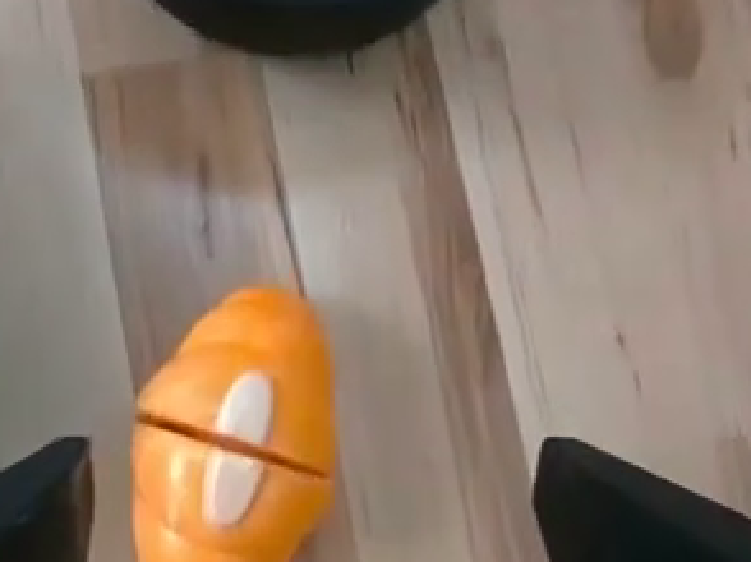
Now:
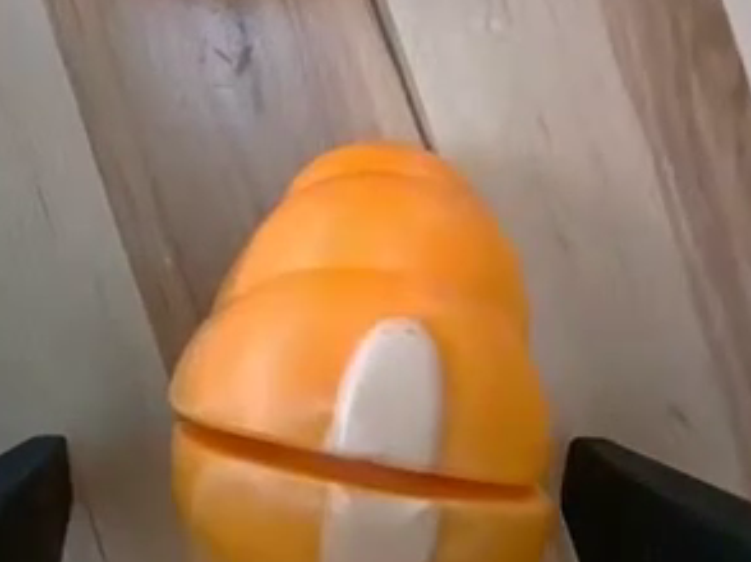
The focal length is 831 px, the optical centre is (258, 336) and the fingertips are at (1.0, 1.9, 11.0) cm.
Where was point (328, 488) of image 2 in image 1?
[210, 449]
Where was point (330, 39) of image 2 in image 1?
[255, 225]
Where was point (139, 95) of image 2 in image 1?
[143, 239]
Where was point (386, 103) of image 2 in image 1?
[282, 264]
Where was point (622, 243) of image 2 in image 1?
[404, 360]
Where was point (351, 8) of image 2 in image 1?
[269, 211]
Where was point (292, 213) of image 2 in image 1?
[216, 315]
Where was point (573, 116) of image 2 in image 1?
[384, 286]
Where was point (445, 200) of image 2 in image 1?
[295, 320]
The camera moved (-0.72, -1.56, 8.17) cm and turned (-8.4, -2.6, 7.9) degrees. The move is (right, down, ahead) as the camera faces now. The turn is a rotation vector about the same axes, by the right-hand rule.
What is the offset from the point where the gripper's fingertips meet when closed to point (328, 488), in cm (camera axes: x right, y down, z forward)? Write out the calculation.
In image 1: (210, 449)
Lens distortion: small
Corrected for the turn = (210, 449) rotated by (8.4, 2.6, -7.9) degrees = (255, 330)
Parallax in y = 330 − 488 = -158 px
Pixels from centre = 330 − 336 = -6 px
Depth = (focal length × move down − pixels from centre × move ahead) ÷ parallax = (831 × (-1.56) − (-6) × 8.17) ÷ (-158) = (-1296.36 − (-49.02)) ÷ (-158) = -1247.34 ÷ (-158) = 7.9 cm
Right of the camera = (x − centre x) × depth ÷ focal length = (328 − 258) × 7.9 ÷ 831 = 0.7 cm
Down from the camera = (y − centre y) × depth ÷ focal length = (488 − 336) × 7.9 ÷ 831 = 1.4 cm
From the fingertips = (right, down, depth) − fingertips = (0.7, 1.4, 7.9) − (1.0, 1.9, 11.0) = (-0.3, -0.5, -3.1) cm
Would closing now pinch that exact spot? maybe
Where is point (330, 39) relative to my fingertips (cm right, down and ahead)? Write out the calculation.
In image 1: (255, 225)
Lens distortion: small
Corrected for the turn = (255, 225) rotated by (8.4, 2.6, -7.9) degrees = (269, 97)
Parallax in x = 269 − 330 = -61 px
Pixels from centre = 269 − 258 = 11 px
Depth = (focal length × move right − pixels from centre × move ahead) ÷ parallax = (831 × (-0.72) − 11 × 8.17) ÷ (-61) = (-598.32 − 89.87) ÷ (-61) = -688.19 ÷ (-61) = 11.3 cm
Right of the camera = (x − centre x) × depth ÷ focal length = (330 − 258) × 11.3 ÷ 831 = 1.0 cm
Down from the camera = (y − centre y) × depth ÷ focal length = (39 − 336) × 11.3 ÷ 831 = -4.0 cm
From the fingertips = (right, down, depth) − fingertips = (1.0, -4.0, 11.3) − (1.0, 1.9, 11.0) = (0.0, -5.9, 0.3) cm
Would closing now pinch that exact spot? no
